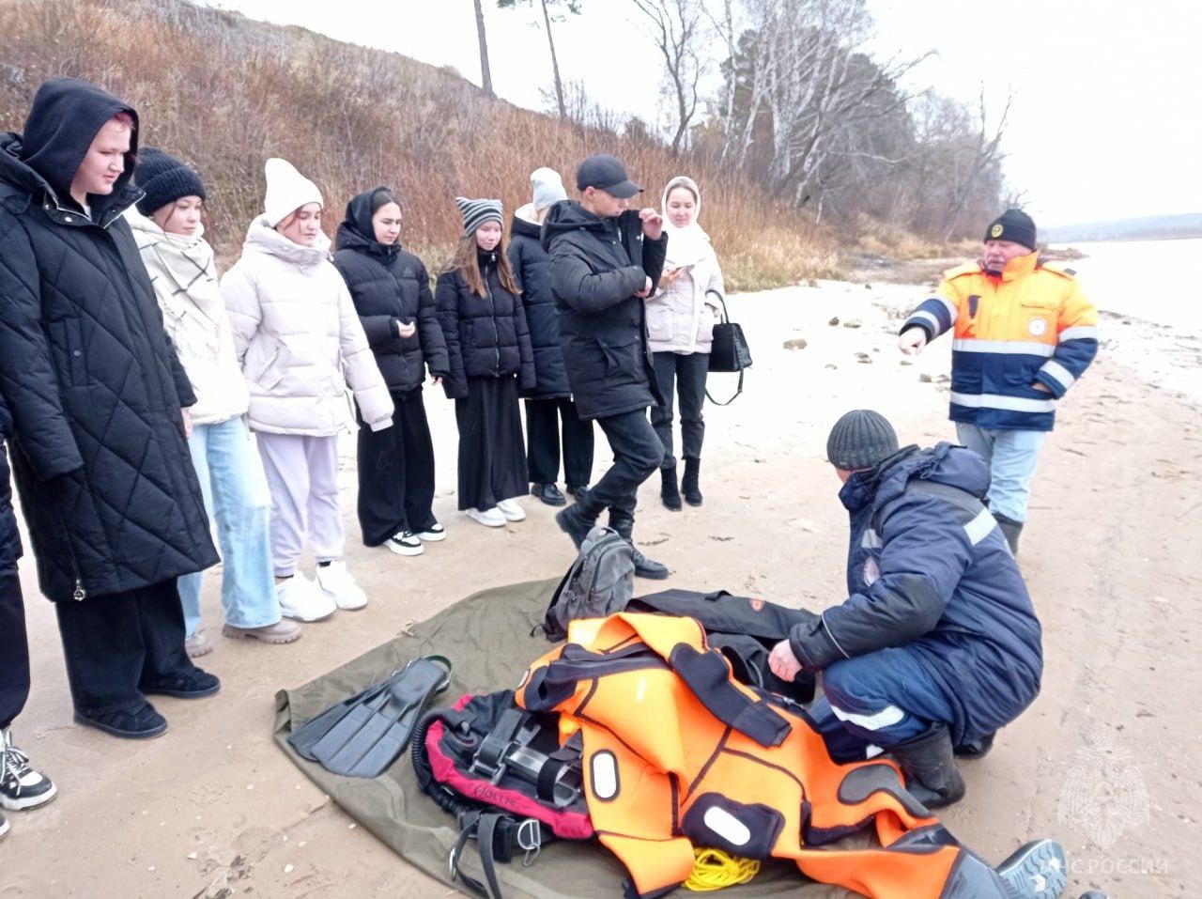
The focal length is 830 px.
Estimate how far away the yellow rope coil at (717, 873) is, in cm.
220.7
